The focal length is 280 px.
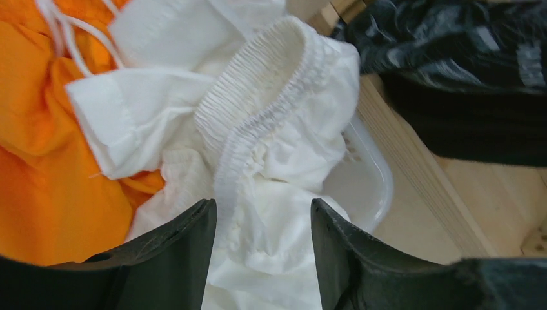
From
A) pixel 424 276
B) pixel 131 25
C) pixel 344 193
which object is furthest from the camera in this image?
pixel 344 193

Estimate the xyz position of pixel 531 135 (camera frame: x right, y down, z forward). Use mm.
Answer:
(167, -14, 180)

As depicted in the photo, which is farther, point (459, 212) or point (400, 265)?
point (459, 212)

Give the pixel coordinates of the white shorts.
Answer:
(263,213)

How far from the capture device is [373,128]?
1.211 ft

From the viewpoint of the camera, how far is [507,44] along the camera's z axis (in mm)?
128

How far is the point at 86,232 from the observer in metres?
0.18

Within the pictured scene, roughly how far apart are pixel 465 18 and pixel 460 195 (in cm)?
37.0

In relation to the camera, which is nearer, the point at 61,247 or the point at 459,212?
the point at 61,247

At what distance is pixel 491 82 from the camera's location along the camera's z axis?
5.70 inches

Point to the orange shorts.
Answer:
(39, 161)

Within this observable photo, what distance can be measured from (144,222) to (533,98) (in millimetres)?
266

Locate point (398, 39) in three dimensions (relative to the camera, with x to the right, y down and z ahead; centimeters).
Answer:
(7.8, -7.6, 17.8)

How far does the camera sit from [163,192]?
201 mm

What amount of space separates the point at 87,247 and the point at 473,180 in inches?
20.21

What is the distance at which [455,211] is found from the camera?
14.84 inches

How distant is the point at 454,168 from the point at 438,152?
0.11 metres

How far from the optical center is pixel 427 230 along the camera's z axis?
420 millimetres

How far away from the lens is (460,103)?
0.21m
